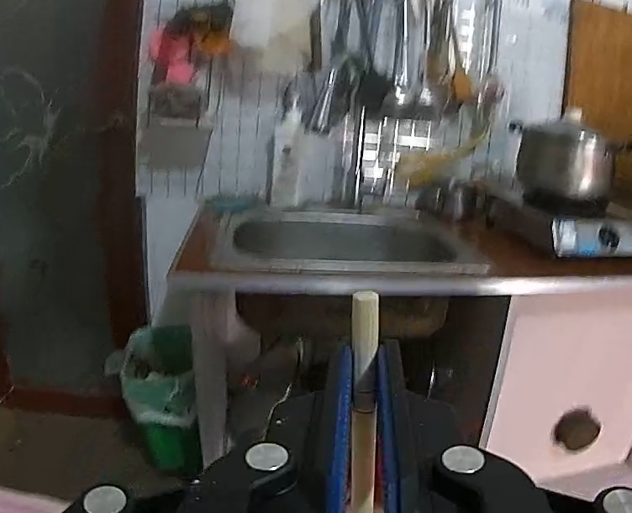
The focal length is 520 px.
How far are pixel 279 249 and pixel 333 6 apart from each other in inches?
25.74

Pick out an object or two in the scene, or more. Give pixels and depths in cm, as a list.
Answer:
- sink counter (347, 243): 105.8 cm
- pot (566, 167): 103.3 cm
- dark door (53, 100): 126.3 cm
- green bin (162, 394): 110.5 cm

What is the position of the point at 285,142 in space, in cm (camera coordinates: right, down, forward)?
(-7.9, -28.5, 128.1)

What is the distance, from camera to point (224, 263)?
89.7 cm

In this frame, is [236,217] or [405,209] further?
[405,209]

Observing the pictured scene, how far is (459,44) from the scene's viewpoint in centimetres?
128.3

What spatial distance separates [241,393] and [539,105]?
3.868 ft

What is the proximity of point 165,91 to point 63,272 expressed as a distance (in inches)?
25.23

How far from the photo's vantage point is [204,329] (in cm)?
88.4

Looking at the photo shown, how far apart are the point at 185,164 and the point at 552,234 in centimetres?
92.1

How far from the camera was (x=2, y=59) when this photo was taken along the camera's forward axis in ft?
3.95

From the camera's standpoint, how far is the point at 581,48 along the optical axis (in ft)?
4.33

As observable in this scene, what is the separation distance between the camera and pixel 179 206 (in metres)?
1.37

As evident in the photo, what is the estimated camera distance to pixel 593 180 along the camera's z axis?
40.54 inches

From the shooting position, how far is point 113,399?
5.068ft

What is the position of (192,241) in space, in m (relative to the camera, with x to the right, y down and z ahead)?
(-0.242, -0.028, 1.001)

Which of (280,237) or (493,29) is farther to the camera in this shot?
(493,29)
